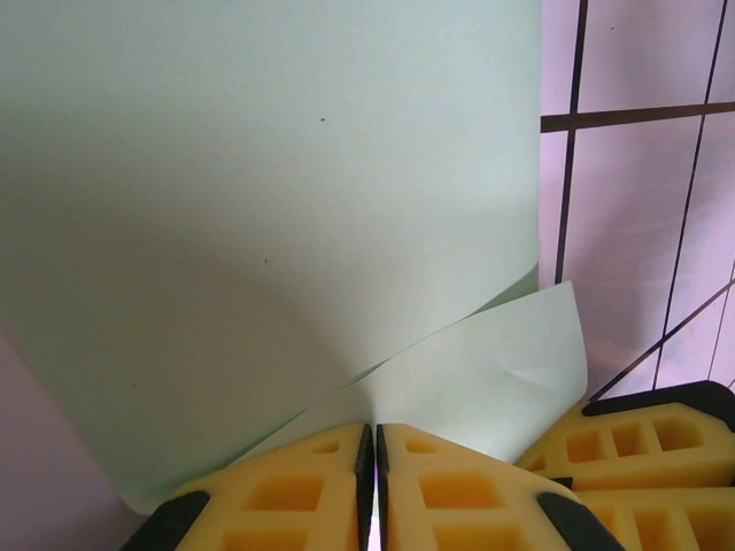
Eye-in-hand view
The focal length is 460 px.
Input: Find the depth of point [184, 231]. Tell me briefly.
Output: I'd say 6.2 centimeters.
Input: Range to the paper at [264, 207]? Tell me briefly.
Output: I'd estimate 6.8 centimeters.
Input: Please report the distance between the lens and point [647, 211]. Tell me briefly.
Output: Around 16.1 centimeters.
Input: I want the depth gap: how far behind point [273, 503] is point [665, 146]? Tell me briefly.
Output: About 8.8 centimeters further away.
